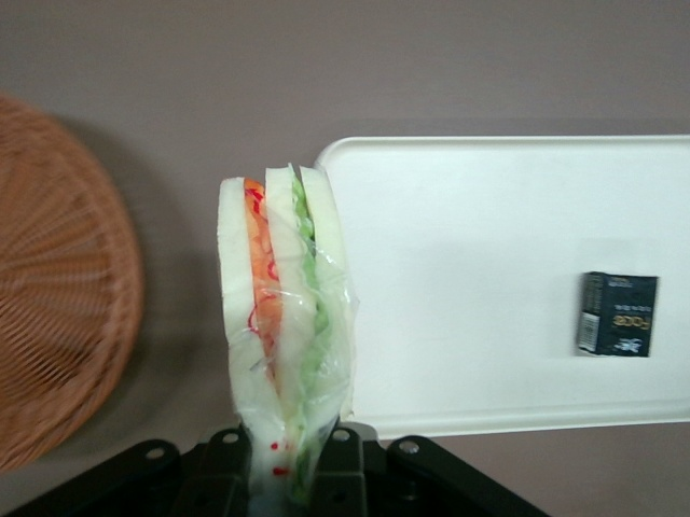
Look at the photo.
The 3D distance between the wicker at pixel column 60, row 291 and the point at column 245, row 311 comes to 29.2 cm.
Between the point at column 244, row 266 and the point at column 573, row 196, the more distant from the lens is the point at column 573, row 196.
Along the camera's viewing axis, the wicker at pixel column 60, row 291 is 34.1 cm out.
